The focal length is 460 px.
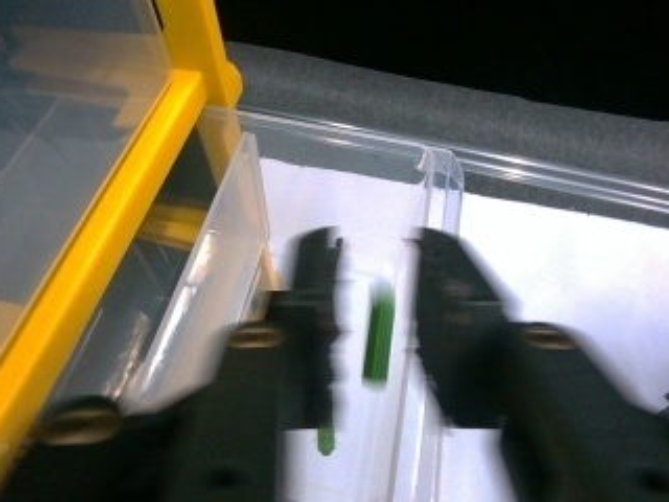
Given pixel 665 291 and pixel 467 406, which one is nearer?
pixel 467 406

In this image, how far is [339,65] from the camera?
1316mm

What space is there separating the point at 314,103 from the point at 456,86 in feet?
1.316

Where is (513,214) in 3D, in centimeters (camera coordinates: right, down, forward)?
(15.2, -3.1, 38.7)

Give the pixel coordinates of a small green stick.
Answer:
(375,333)

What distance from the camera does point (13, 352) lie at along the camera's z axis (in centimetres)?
10.3

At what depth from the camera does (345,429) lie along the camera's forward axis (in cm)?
29.7

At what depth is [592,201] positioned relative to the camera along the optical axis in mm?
1140

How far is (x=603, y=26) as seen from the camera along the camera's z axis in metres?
0.967

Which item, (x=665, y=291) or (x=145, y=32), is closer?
(x=145, y=32)

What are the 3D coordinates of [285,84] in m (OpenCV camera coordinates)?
(-0.139, -0.471, 1.283)

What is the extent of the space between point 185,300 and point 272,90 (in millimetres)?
1236

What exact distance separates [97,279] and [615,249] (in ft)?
1.266

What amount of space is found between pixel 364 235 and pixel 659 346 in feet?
0.760

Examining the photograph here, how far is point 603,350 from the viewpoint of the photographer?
1.069ft

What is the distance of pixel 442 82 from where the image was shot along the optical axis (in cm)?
120.3

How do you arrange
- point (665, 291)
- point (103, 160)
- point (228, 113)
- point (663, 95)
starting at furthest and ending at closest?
point (663, 95), point (665, 291), point (228, 113), point (103, 160)

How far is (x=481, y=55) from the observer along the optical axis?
1.099m
